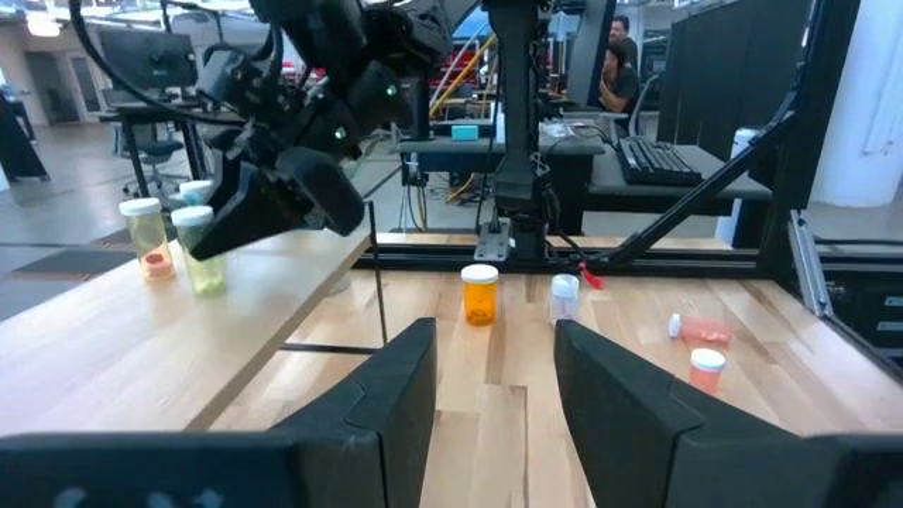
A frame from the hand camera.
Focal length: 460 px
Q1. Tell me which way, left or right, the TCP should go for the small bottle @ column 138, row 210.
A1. left

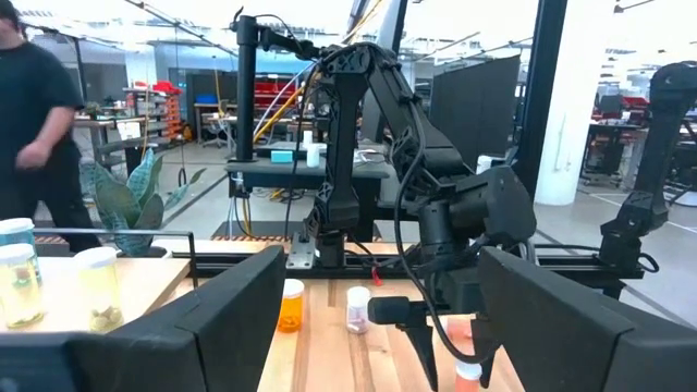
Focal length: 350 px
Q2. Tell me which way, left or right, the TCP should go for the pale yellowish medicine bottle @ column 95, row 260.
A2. left

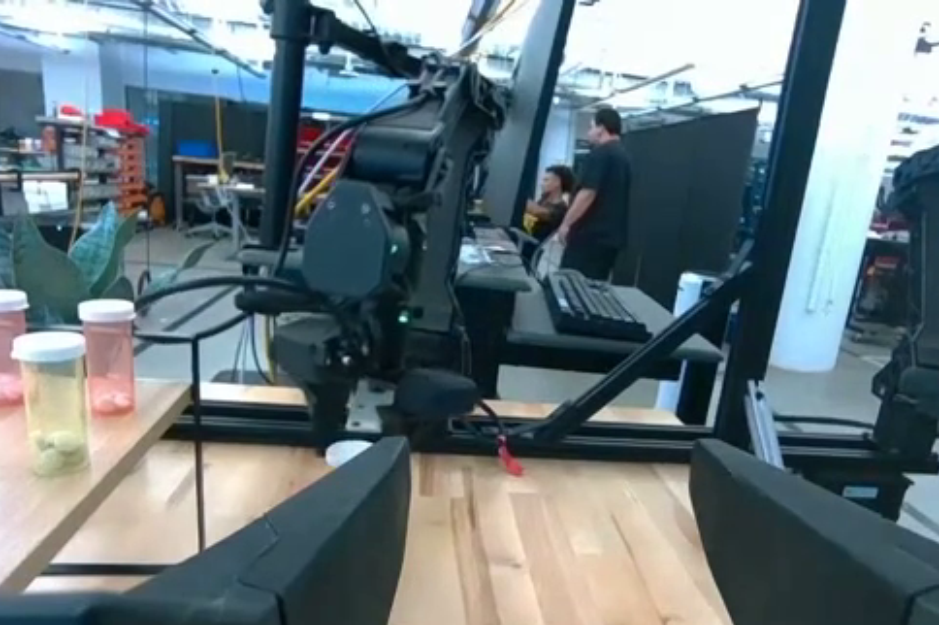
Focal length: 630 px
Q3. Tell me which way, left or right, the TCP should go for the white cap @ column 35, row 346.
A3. left

